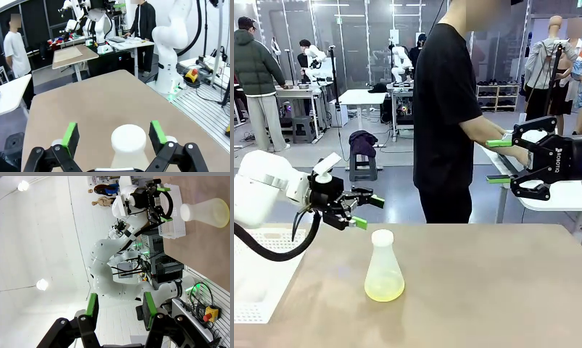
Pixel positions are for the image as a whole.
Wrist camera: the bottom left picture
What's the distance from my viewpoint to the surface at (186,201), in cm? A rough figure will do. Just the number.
52
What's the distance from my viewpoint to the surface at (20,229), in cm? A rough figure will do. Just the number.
383
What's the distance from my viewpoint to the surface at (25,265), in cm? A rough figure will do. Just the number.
429
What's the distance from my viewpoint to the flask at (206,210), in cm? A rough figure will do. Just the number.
23
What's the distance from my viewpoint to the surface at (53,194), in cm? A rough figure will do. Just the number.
366
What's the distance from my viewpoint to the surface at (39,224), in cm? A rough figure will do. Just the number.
392
